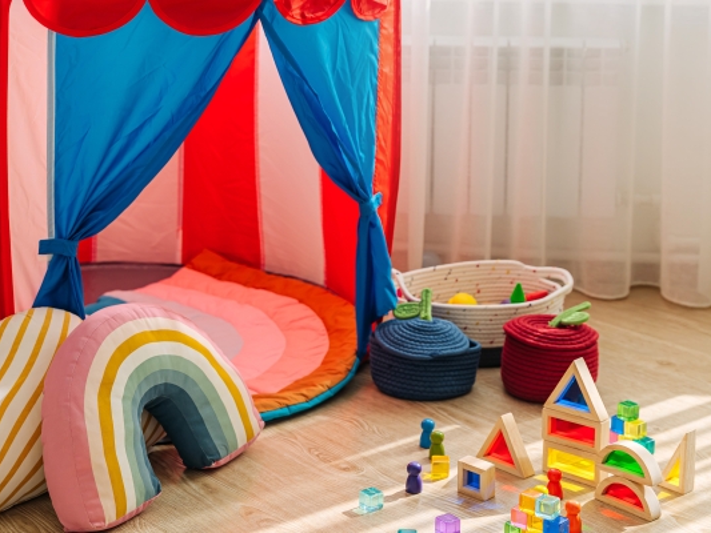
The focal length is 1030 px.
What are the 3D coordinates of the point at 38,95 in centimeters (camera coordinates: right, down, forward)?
(-65, -35, 210)

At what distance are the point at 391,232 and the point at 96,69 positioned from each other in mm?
948

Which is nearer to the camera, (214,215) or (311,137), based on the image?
(311,137)

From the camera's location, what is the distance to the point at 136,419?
6.23 ft

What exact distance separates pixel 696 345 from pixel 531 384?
0.69m

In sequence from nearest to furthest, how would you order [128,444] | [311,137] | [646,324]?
1. [128,444]
2. [311,137]
3. [646,324]

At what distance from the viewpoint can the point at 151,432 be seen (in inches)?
81.7

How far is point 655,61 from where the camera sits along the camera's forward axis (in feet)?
10.9

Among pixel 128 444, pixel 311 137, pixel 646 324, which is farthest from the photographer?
pixel 646 324

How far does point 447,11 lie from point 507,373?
1.39 m

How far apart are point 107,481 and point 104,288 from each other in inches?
58.7

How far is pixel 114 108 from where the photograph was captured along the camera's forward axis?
217cm

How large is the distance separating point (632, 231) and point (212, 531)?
208 cm

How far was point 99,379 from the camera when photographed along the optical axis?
6.12 feet

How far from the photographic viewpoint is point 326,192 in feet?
9.57

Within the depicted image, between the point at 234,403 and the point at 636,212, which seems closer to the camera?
the point at 234,403

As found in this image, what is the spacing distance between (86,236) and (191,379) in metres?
0.42

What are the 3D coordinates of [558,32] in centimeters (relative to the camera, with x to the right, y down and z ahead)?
(65, -76, 332)

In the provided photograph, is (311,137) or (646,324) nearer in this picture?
(311,137)

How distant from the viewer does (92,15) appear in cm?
202

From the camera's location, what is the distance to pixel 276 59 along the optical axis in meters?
2.45

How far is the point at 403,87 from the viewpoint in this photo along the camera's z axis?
334cm

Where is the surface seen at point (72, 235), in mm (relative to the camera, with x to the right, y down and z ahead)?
(-591, -65, 2147)
